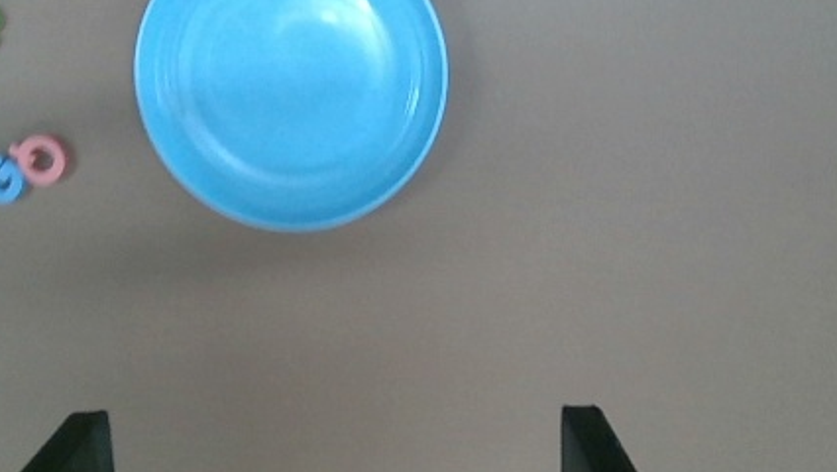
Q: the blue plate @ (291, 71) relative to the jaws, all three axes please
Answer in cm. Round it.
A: left 5; up 7; forward 35
